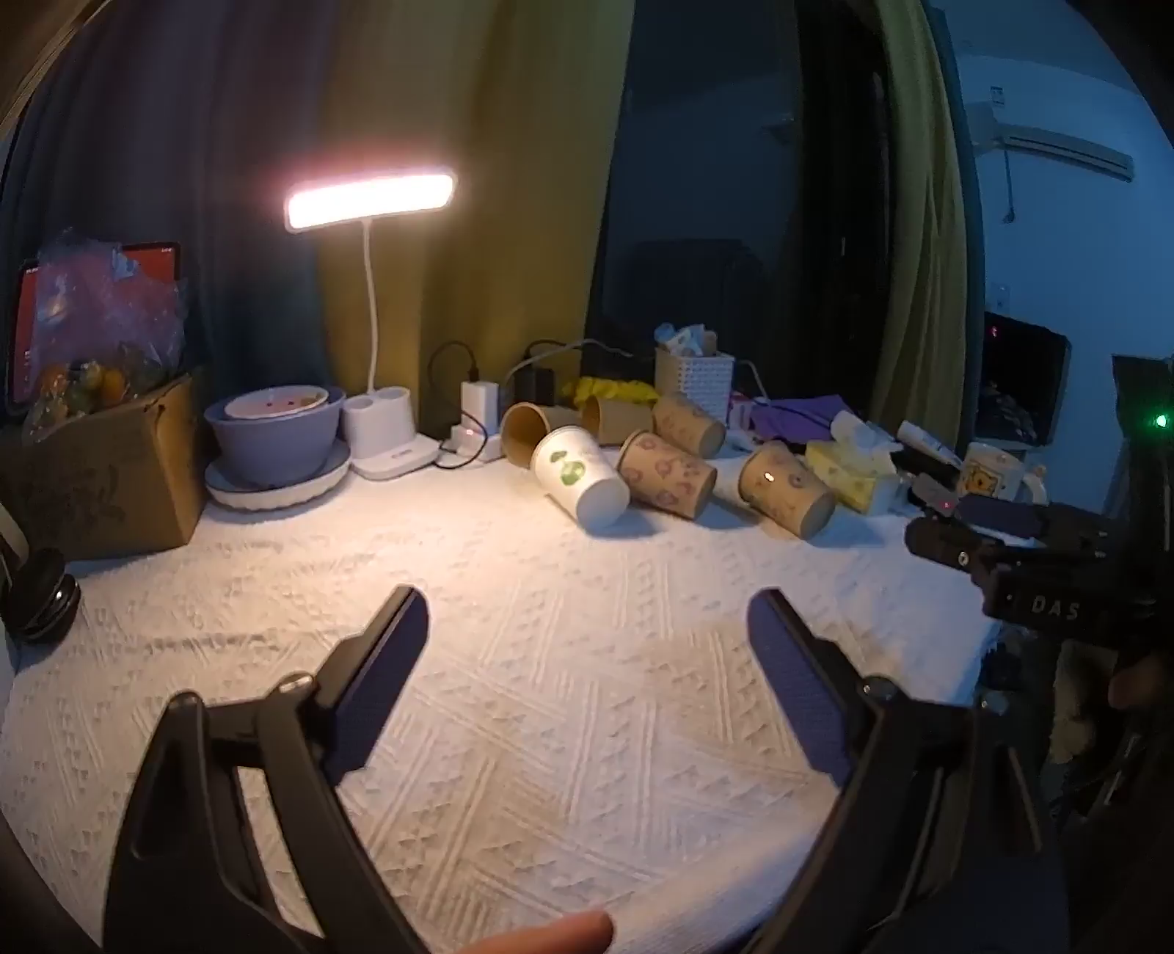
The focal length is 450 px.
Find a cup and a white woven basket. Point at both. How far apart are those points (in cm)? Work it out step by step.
Cup: pixel (569, 465), depth ≈ 39.5 cm
White woven basket: pixel (703, 379), depth ≈ 63.8 cm
Offset across the image ≈ 23.2 cm
Depth offset = 63.8 - 39.5 = 24.3 cm
Straight-line distance = √(offset across the image² + depth offset²) = √(23.2² + 24.3²) = 33.6 cm
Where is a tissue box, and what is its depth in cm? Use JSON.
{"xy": [853, 478], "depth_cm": 43.7}
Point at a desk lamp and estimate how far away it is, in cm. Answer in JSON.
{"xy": [385, 442], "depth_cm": 48.8}
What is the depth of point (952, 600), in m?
0.290
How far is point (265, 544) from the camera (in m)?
0.310
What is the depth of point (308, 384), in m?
0.456
